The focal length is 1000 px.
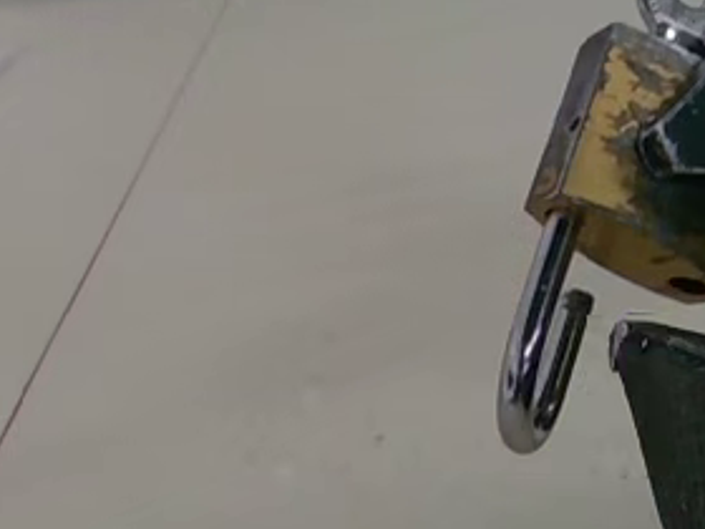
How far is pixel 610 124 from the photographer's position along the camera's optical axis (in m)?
0.111

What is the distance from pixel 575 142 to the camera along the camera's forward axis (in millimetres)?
110

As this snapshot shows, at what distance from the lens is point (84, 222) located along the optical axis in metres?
0.418

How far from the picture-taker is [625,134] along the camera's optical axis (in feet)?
0.362

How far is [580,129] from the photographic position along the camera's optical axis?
110mm

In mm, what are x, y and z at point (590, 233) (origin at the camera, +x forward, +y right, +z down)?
(112, 25, -3)

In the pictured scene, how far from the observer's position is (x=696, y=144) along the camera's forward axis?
107 millimetres

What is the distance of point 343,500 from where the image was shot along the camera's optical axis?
0.283 meters

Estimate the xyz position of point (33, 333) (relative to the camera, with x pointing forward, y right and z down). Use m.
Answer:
(0.353, -0.117, 0.026)

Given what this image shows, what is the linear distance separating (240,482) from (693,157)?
0.208 meters

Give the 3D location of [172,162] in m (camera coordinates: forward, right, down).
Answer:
(0.457, -0.084, -0.047)

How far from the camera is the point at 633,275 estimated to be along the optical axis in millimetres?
116

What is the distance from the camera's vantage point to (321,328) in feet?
1.140
